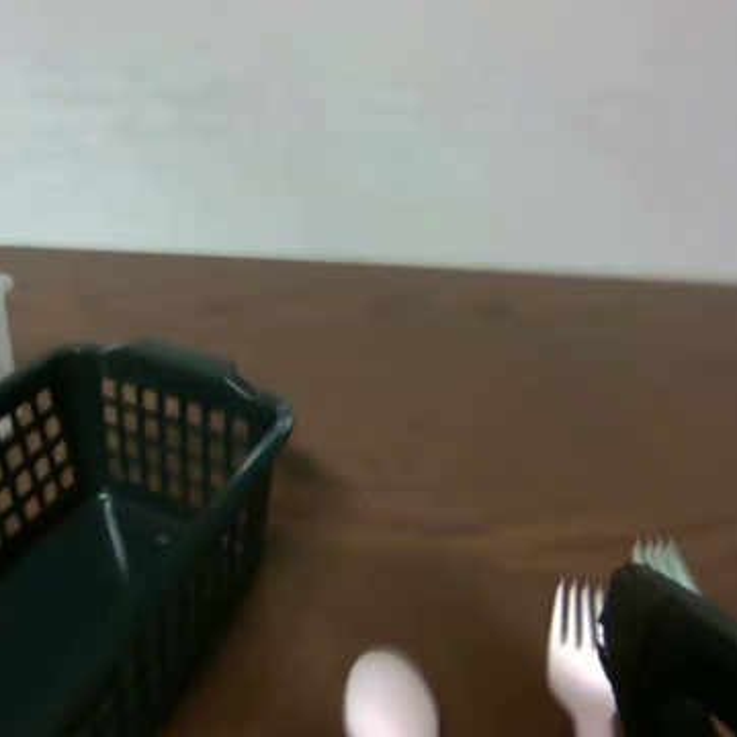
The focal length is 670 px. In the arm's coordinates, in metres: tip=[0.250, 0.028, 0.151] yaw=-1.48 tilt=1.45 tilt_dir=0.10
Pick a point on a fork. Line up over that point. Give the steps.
Fork: at (576, 676)
Spot straight below the gripper: below the picture
Offset right in the picture ≈ 0.104 m
Offset up in the picture ≈ 0.099 m
Picture right, in the arm's axes = (cos(yaw), sin(yaw)) = (cos(-1.48), sin(-1.48)) = (0.091, -0.996)
Picture up, in the arm's axes = (-sin(yaw), cos(yaw)) = (0.996, 0.091)
Move = offset right × picture right + offset up × picture up = 0.104 × (0.091, -0.996) + 0.099 × (0.996, 0.091) = (0.108, -0.095) m
Goal = tip + move = (0.250, 0.028) + (0.108, -0.095) = (0.358, -0.067) m
Distance to move = √(0.108² + (-0.095)²) = 0.144 m
Already lined up (within 0.02 m)? 0.144 ≥ 0.02, so no
